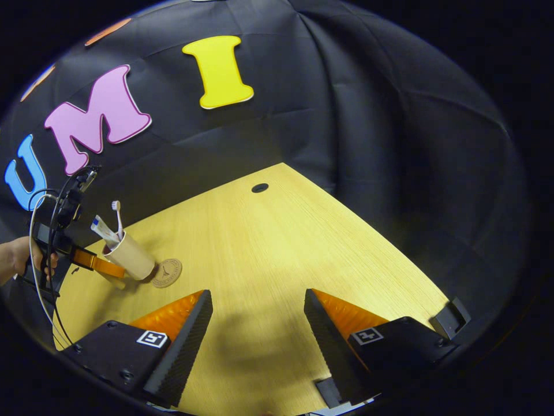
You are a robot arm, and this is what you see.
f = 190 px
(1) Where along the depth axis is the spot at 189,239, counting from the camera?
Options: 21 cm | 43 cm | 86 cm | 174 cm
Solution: 43 cm
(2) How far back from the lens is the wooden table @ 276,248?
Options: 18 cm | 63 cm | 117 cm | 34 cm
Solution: 34 cm
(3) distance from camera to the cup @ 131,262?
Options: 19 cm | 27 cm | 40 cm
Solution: 27 cm
